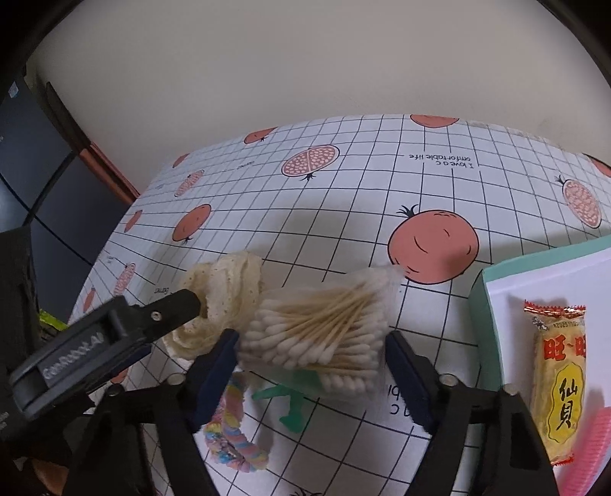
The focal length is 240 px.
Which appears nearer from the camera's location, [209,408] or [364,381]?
[209,408]

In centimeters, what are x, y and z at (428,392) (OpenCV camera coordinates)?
(4.2, 4.4, 6.5)

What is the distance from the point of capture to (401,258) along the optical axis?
0.170 meters

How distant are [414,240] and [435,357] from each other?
92 millimetres

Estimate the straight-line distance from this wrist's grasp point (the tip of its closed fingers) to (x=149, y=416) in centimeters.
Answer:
9.4

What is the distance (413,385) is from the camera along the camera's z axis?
0.074 metres

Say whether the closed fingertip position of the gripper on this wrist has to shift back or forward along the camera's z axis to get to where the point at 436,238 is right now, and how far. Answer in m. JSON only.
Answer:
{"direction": "forward", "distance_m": 0.035}

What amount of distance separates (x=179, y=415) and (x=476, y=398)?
0.099m

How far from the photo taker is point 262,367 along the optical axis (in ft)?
0.352

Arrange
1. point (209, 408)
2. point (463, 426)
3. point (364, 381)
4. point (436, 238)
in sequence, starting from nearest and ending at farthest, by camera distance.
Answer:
point (463, 426) → point (209, 408) → point (364, 381) → point (436, 238)

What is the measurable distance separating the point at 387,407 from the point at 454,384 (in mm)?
65

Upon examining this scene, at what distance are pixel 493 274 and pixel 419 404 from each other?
95 mm

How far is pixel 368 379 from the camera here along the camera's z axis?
96 millimetres

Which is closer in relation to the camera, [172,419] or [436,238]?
[172,419]

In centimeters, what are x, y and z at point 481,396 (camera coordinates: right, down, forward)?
(6.4, 4.7, 5.7)

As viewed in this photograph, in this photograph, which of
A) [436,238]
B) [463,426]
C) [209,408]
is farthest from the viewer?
[436,238]

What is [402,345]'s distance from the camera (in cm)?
9.3

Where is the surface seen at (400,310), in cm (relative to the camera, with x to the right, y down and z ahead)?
(6.4, 3.0, 15.0)

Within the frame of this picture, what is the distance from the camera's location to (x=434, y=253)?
0.520 ft

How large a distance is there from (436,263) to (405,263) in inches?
0.95

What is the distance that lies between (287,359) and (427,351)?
0.088 metres

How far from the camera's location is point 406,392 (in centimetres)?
7.9

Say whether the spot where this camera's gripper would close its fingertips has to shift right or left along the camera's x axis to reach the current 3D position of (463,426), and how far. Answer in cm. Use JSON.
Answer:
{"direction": "right", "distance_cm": 4.6}

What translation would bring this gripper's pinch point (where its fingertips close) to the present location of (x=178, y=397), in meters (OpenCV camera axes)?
(-0.044, 0.008, -0.068)

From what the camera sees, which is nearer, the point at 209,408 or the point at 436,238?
the point at 209,408

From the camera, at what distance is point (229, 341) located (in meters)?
0.100

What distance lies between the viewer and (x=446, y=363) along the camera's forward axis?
0.115 meters
